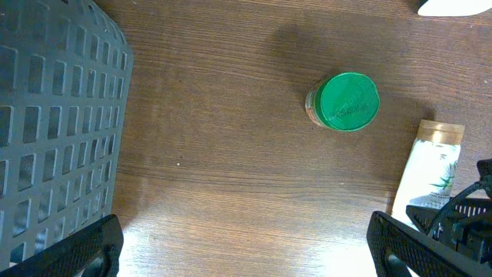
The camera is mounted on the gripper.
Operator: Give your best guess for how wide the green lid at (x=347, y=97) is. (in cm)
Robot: about 6.9 centimetres
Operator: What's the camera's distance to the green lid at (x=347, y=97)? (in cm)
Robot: about 27.7 centimetres
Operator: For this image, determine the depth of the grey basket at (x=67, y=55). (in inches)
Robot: about 8.2 inches
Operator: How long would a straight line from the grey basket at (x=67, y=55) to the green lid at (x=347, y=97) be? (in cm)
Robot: about 27.4 centimetres
